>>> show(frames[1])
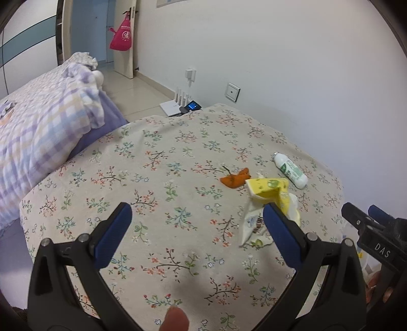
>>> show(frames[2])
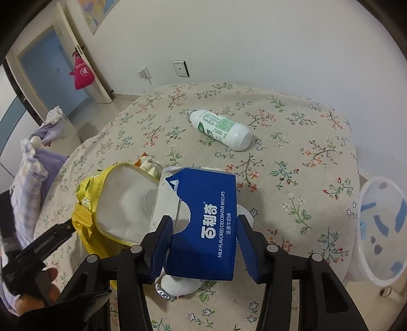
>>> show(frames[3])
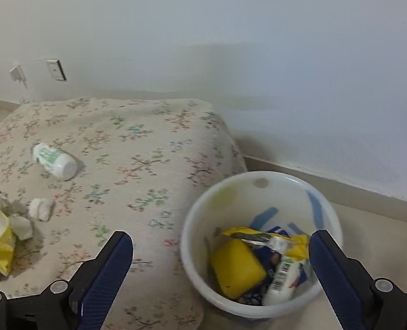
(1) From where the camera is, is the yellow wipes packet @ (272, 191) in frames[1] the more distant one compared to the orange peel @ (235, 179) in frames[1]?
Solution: Nope
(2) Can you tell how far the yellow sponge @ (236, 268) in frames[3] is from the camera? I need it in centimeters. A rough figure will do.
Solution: Approx. 33 centimeters
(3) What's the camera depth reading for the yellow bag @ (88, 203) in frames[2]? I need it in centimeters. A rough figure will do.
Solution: Approx. 10 centimeters
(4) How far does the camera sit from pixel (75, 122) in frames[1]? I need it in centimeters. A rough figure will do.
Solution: Approx. 24 centimeters
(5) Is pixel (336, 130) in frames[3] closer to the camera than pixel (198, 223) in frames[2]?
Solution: Nope
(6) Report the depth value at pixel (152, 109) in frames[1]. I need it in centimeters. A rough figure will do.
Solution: Approx. 119 centimeters
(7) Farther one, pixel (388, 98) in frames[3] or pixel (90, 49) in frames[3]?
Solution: Pixel (90, 49) in frames[3]
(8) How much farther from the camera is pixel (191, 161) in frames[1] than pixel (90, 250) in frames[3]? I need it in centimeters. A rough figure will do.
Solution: 7 centimeters
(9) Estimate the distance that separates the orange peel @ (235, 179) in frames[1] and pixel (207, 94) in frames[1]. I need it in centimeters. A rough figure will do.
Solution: Approx. 80 centimeters
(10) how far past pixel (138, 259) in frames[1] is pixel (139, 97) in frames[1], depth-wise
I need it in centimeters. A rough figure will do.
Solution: Approx. 115 centimeters
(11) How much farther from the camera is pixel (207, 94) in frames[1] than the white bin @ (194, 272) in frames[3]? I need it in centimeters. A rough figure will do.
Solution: 70 centimeters
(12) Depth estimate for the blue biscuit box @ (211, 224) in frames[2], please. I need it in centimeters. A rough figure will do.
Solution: Approx. 11 centimeters
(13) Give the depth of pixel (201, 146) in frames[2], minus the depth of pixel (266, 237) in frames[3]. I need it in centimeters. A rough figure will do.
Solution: -8 centimeters
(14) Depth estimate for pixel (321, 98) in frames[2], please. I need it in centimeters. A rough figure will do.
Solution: Approx. 32 centimeters
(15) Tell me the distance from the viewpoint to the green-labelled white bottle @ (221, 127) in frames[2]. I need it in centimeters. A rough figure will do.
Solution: Approx. 21 centimeters
